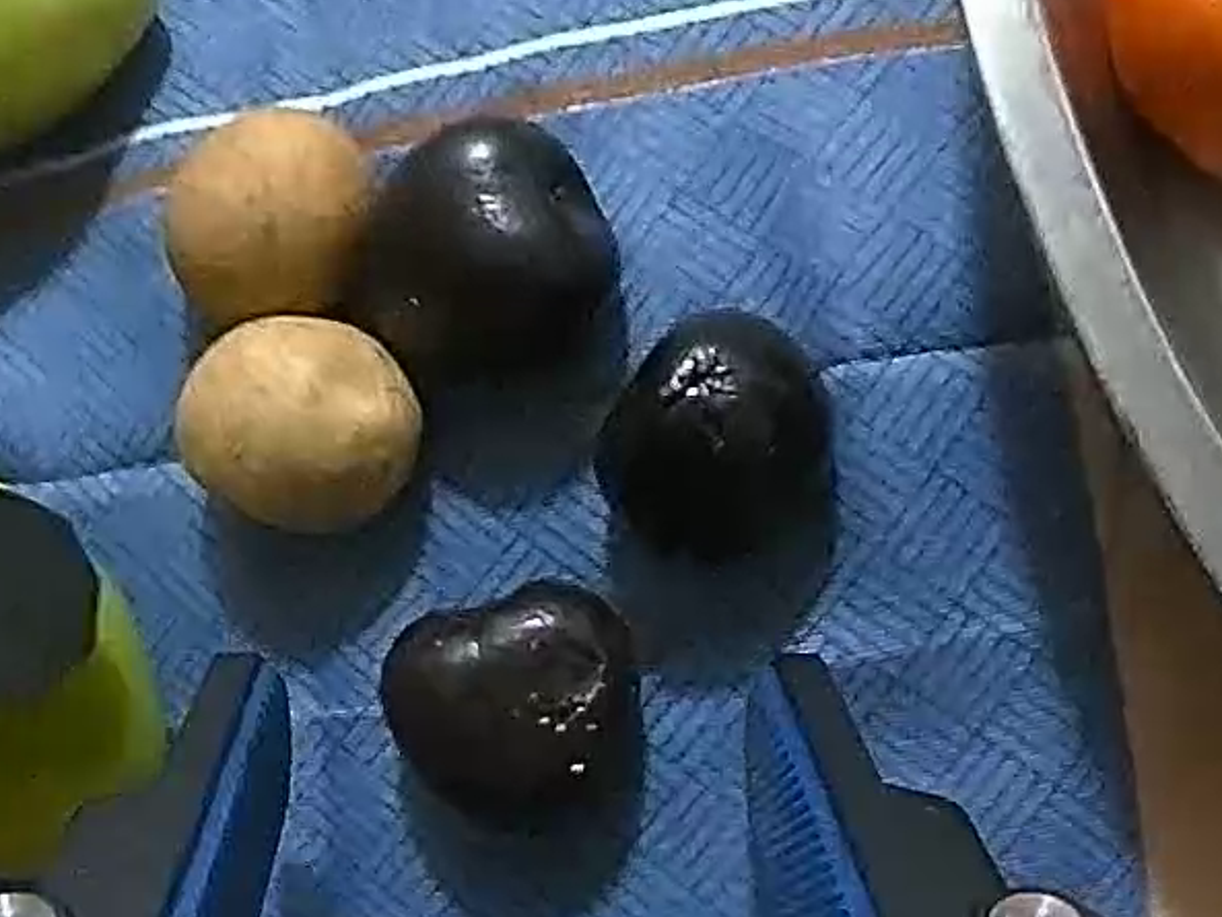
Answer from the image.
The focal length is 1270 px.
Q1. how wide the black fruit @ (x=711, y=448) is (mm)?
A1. The width of the black fruit @ (x=711, y=448) is 25 millimeters.

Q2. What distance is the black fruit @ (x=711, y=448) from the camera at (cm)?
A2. The camera is separated from the black fruit @ (x=711, y=448) by 12 centimeters.

